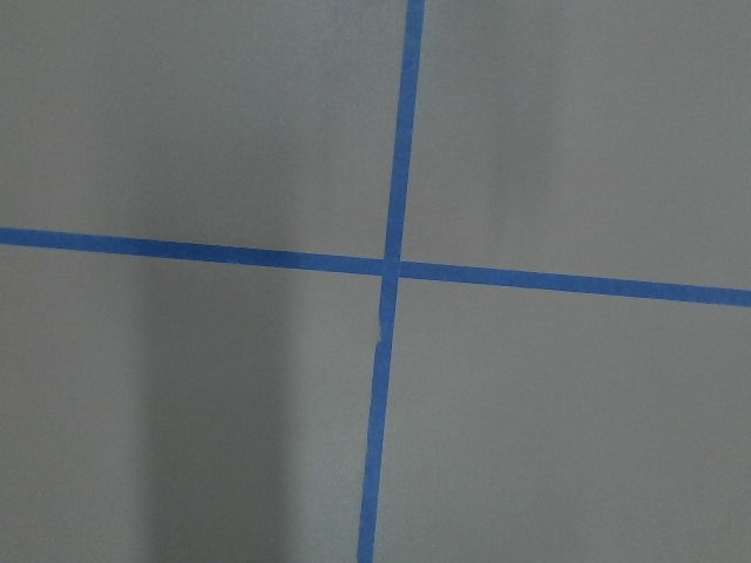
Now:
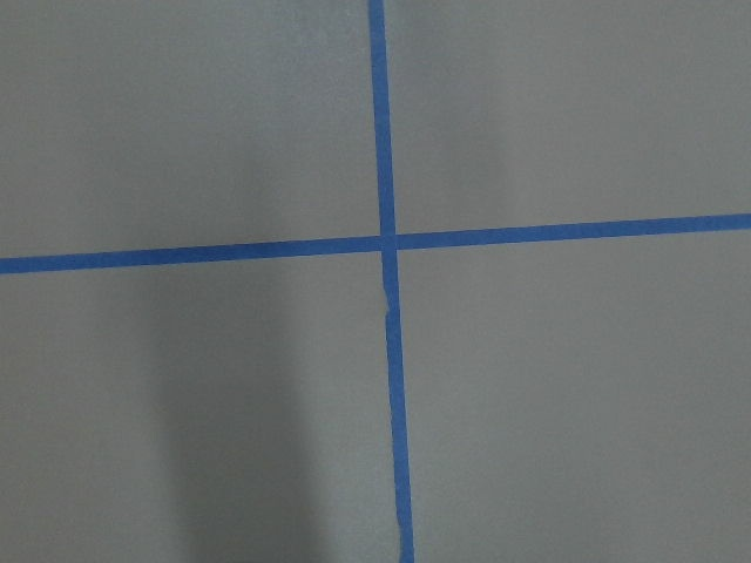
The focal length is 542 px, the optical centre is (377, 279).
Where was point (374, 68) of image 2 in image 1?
[404, 77]
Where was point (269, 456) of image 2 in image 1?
[232, 474]
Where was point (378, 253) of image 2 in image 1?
[378, 278]
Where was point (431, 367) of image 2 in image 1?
[416, 406]
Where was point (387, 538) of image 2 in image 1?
out of view
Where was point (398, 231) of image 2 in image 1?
[403, 258]
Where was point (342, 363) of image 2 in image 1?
[323, 388]
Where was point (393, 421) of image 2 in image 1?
[368, 456]
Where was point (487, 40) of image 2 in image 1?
[531, 64]
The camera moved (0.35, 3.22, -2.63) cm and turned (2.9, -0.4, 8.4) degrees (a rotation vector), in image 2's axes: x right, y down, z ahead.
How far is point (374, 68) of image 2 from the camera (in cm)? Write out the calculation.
Same point in image 1: (404, 77)
Lens distortion: small
Without the rotation = (404, 77) rotated by (-2.9, 0.4, -8.4) degrees = (380, 106)
Parallax in y = 106 - 68 = 38 px
Pixels from centre = 106 - 279 = -173 px
Depth = (focal length * move down - pixels from centre * move ahead) / parallax = (542 * 3.22 - (-173) * (-2.63)) / 38 = (1745.24 - 454.99) / 38 = 1290.25 / 38 = 34.0 cm
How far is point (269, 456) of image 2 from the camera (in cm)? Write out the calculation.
Same point in image 1: (232, 474)
Lens distortion: small
Without the rotation = (232, 474) rotated by (-2.9, 0.4, -8.4) degrees = (266, 525)
Parallax in y = 525 - 456 = 69 px
Pixels from centre = 525 - 279 = 246 px
Depth = (focal length * move down - pixels from centre * move ahead) / parallax = (542 * 3.22 - 246 * (-2.63)) / 69 = (1745.24 - (-646.98)) / 69 = 2392.22 / 69 = 34.7 cm
